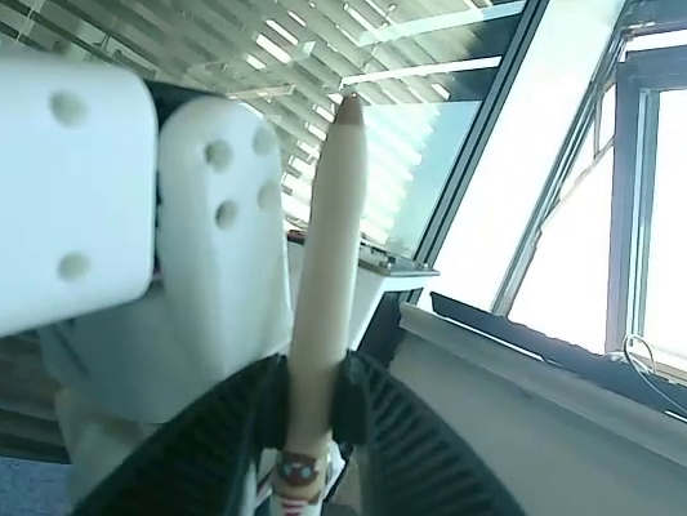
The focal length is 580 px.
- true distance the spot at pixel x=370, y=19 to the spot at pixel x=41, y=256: 0.659m
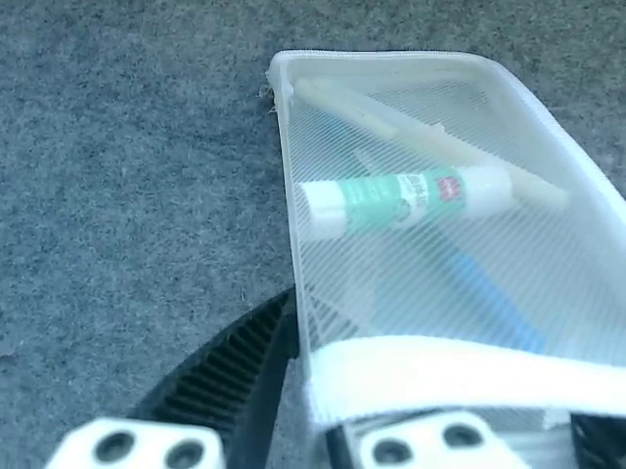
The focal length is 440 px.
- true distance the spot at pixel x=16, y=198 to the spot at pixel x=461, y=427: 0.267m
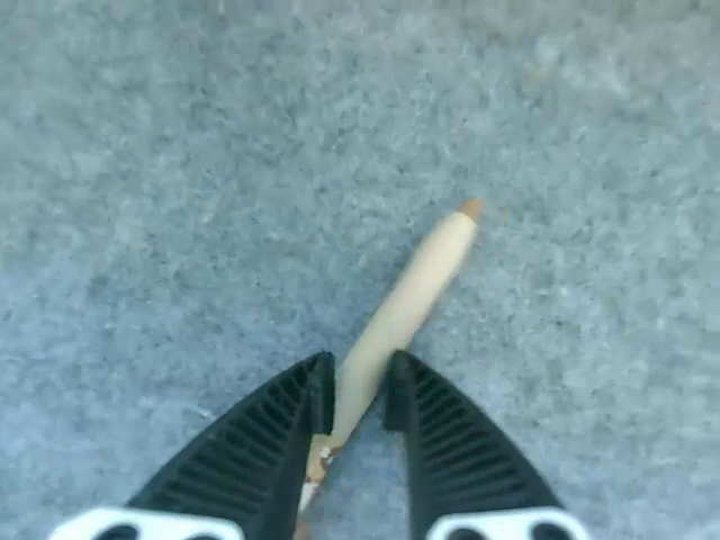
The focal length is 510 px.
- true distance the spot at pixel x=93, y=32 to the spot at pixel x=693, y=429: 0.199m
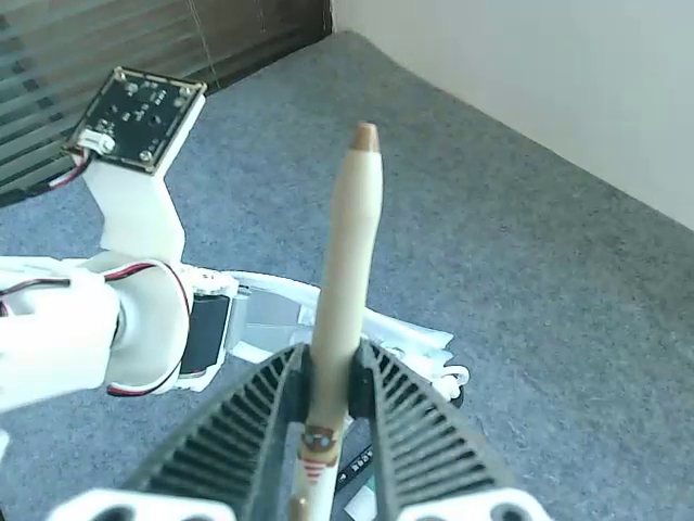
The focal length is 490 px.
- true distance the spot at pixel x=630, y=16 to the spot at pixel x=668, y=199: 0.175m
